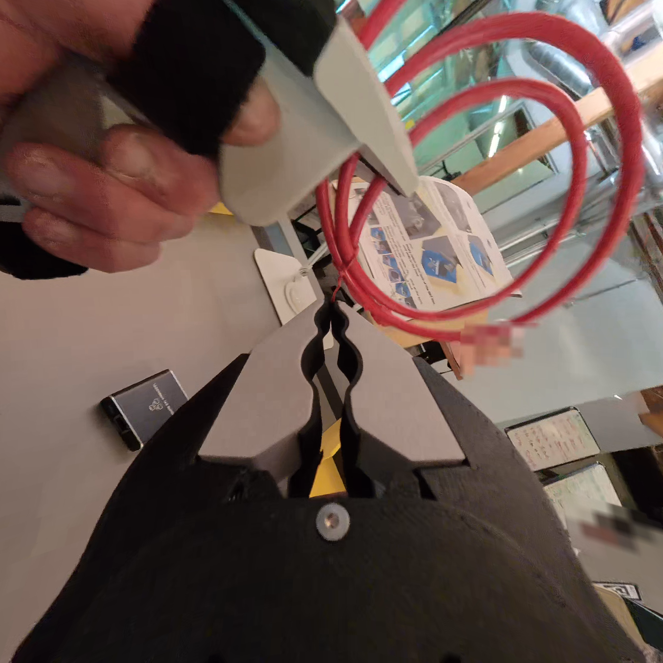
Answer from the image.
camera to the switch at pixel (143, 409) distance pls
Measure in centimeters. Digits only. 25.0
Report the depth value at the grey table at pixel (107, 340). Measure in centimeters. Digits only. 26.5
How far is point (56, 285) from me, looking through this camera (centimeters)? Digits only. 24.8
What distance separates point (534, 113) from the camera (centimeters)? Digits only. 311.2
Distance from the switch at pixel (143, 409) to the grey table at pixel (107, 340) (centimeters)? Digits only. 7.6
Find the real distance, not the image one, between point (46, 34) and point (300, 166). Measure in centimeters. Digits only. 6.5
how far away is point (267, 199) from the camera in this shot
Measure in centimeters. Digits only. 9.4
